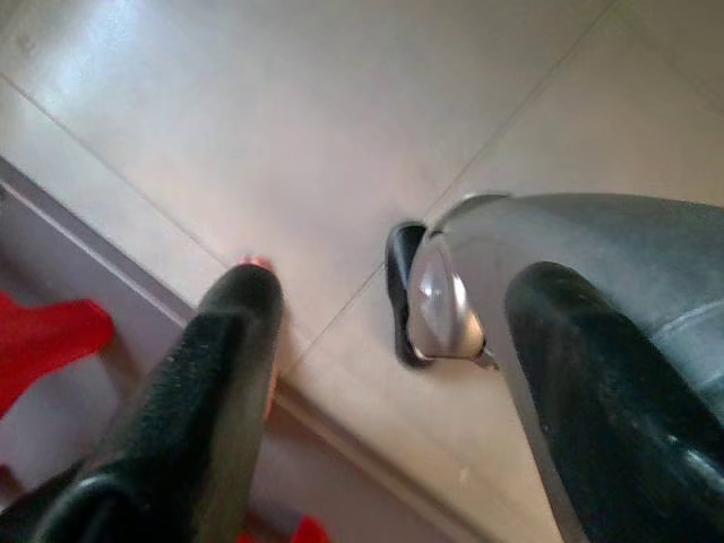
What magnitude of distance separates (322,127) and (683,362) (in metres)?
0.547

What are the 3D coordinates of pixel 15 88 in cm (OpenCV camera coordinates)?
(-44.9, -23.2, 57.6)

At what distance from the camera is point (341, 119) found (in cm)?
57.0

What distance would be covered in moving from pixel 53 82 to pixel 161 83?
5.45 inches

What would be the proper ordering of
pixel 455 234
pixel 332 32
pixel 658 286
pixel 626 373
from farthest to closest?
pixel 332 32 > pixel 455 234 > pixel 658 286 > pixel 626 373

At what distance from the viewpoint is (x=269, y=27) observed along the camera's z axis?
1.815ft

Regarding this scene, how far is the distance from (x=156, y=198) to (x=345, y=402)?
0.373 m

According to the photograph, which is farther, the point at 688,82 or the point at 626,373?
the point at 688,82

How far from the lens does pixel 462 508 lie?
0.655m

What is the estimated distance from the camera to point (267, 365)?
85 mm

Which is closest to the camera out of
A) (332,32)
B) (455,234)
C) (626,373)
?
(626,373)

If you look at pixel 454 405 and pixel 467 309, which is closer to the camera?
pixel 467 309

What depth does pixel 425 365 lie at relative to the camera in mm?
630

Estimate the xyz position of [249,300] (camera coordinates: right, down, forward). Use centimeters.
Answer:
(-2.2, 0.5, 8.4)

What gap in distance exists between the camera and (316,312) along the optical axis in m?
0.615

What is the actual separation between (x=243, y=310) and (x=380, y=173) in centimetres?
51.9

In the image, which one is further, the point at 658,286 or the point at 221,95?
the point at 221,95

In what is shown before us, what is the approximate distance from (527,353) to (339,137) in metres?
0.519

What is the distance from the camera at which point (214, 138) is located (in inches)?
22.81

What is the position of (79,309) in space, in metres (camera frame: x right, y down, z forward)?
(-0.372, 0.050, 0.584)

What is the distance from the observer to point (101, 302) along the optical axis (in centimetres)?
60.7

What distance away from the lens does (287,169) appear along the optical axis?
22.94 inches

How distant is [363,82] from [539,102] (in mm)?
220
